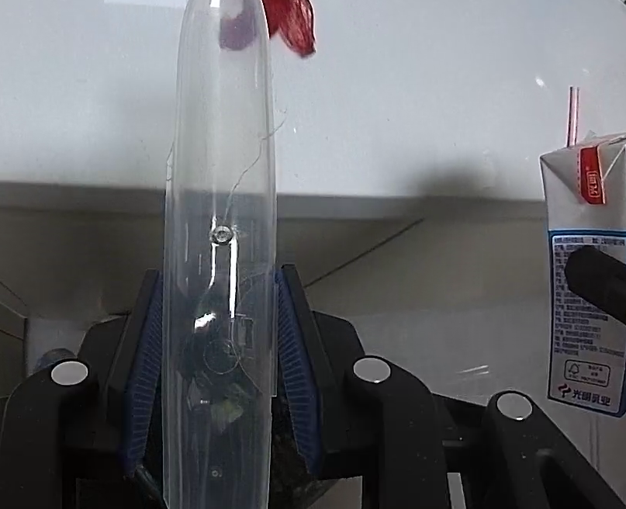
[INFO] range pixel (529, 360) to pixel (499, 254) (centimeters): 90.4
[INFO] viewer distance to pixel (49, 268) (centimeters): 43.7
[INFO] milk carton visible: yes
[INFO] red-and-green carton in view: no
